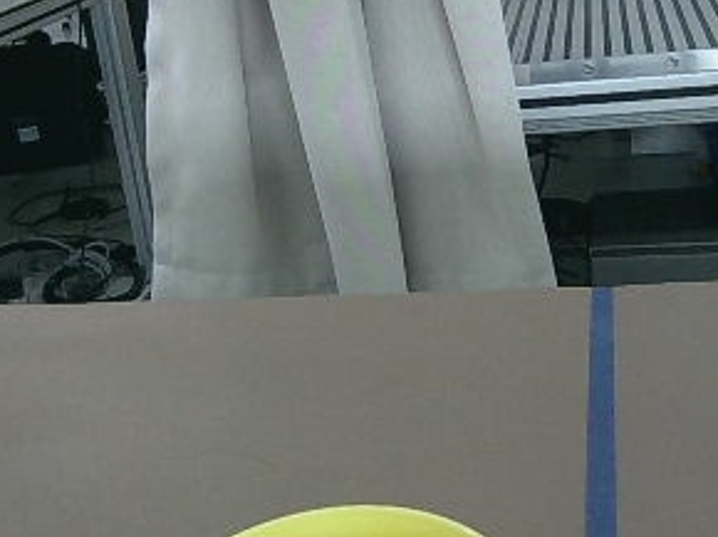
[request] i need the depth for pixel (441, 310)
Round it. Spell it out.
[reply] Twenty-two inches
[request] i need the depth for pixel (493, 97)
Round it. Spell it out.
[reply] Forty-one inches
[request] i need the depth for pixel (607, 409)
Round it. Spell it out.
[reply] Eighteen inches
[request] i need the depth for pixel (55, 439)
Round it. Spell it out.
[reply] Nineteen inches
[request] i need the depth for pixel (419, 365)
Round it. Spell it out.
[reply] Twenty inches
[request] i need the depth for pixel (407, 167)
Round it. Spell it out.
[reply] Forty-three inches
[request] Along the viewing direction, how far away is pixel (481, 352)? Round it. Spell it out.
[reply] Twenty inches
